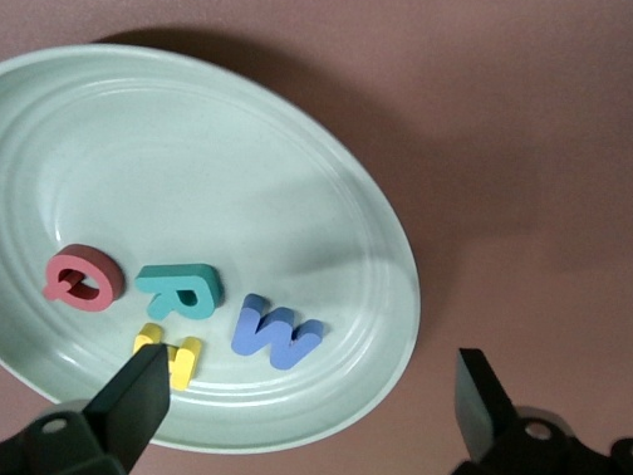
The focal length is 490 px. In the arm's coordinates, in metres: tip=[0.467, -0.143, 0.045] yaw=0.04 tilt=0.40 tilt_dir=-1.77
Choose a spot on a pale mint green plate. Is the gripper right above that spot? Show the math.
Pale mint green plate: pixel (146, 156)
Spot straight below the gripper: (330, 280)
Error right in the image: about -0.070 m
Error up in the image: about 0.056 m
Image right, in the arm's axes = (cos(yaw), sin(yaw)) = (cos(0.04), sin(0.04)) = (0.999, 0.040)
Image up, in the arm's axes = (-sin(yaw), cos(yaw)) = (-0.040, 0.999)
Move = error right * image right + error up * image up = -0.070 * (0.999, 0.040) + 0.056 * (-0.040, 0.999) = (-0.072, 0.053) m
Goal = tip + move = (0.467, -0.143) + (-0.072, 0.053) = (0.395, -0.090) m
Length of the move = sqrt((-0.072)^2 + 0.053^2) = 0.089 m
Lined up (within 0.02 m)? 0.089 >= 0.02, so no
